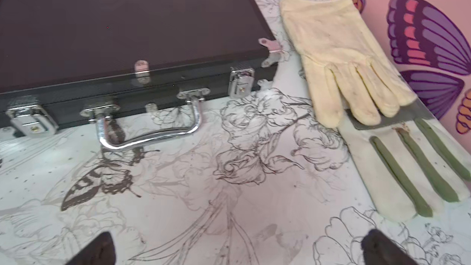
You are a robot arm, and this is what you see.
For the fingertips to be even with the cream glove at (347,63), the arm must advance 0.262 meters.
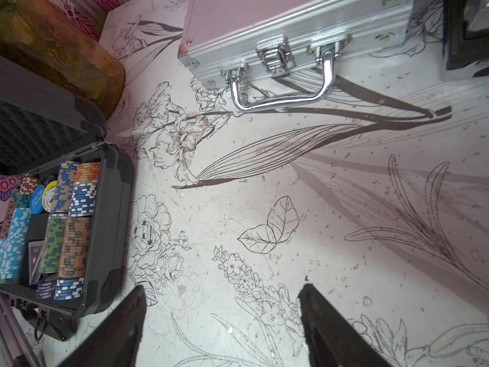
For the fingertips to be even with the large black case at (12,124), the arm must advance 0.229 meters.
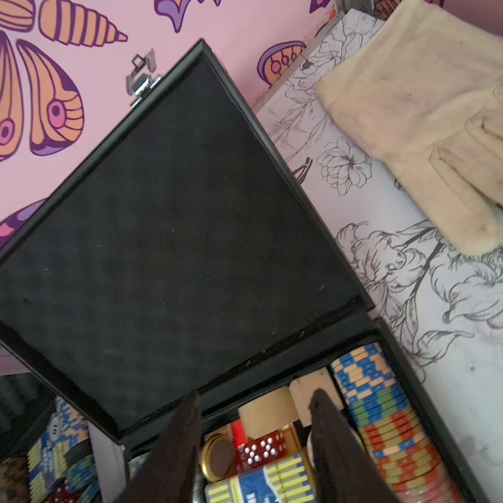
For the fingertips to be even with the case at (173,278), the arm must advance 0.130 meters.
